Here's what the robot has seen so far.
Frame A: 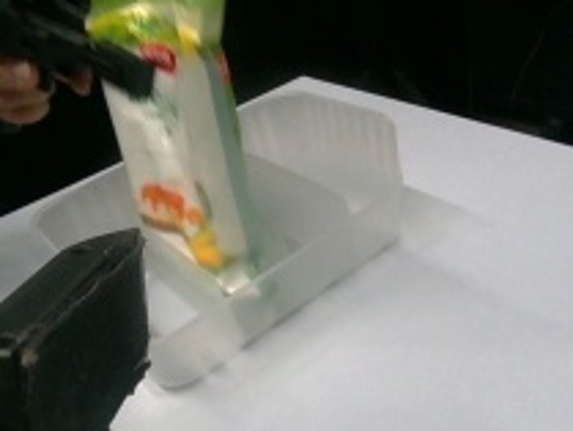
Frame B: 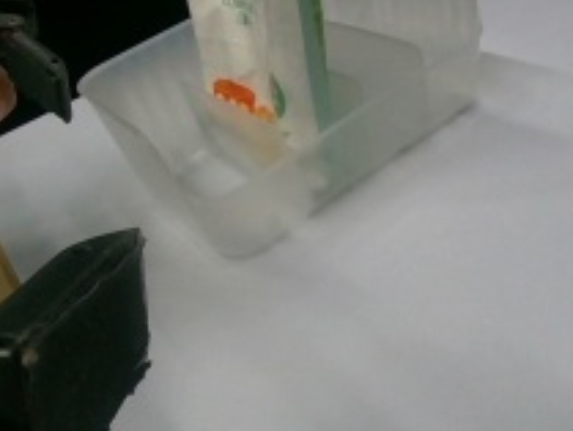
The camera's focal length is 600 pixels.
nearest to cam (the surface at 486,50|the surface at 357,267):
the surface at 357,267
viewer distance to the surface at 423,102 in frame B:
14.6 inches
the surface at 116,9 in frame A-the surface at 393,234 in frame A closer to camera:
the surface at 116,9 in frame A
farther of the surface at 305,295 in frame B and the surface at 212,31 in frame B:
the surface at 212,31 in frame B
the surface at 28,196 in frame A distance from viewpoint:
53.0 inches
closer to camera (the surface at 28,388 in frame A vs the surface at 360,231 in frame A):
the surface at 28,388 in frame A
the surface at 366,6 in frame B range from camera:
18.2 inches
